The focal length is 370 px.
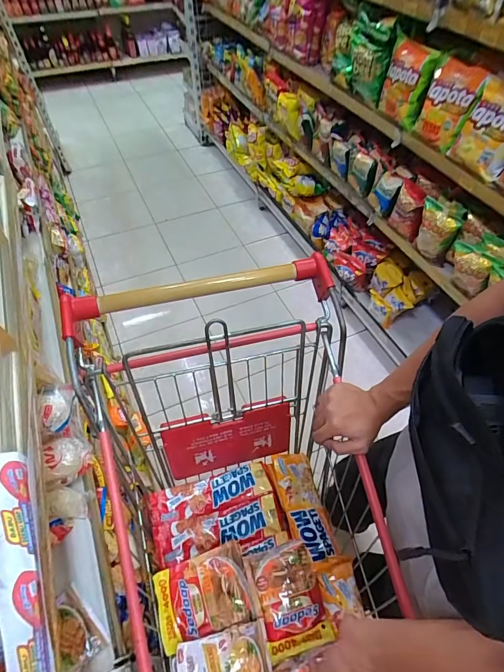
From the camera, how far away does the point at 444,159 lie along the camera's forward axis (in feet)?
3.56

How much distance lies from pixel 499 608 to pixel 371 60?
1413 mm

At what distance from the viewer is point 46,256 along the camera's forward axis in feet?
3.45

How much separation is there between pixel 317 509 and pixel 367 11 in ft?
4.63

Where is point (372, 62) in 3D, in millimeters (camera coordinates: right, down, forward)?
(383, -868, 1160)

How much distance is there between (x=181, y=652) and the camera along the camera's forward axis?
52.6cm

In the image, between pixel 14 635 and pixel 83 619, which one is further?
pixel 83 619

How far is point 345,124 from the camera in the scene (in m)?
1.51

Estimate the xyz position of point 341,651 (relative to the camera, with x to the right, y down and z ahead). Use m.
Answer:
(0.109, 0.385, 0.444)

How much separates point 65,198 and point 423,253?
5.792ft

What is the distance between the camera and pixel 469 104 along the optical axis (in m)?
0.98

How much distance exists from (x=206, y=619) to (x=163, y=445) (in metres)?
0.28

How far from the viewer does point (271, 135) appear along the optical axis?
2057 millimetres

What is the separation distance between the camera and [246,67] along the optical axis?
194.8 cm

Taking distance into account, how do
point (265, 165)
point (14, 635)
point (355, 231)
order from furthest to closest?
point (265, 165) → point (355, 231) → point (14, 635)

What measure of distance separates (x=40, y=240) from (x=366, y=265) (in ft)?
4.25

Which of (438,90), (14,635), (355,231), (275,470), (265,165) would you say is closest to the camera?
(14,635)

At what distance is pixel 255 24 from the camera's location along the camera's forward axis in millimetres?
1899

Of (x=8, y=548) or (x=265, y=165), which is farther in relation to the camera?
(x=265, y=165)

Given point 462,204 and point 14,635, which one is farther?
point 462,204

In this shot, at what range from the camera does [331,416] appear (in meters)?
0.55

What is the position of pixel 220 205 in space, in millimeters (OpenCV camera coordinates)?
(-214, -878, 2449)

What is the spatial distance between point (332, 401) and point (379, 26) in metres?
1.19
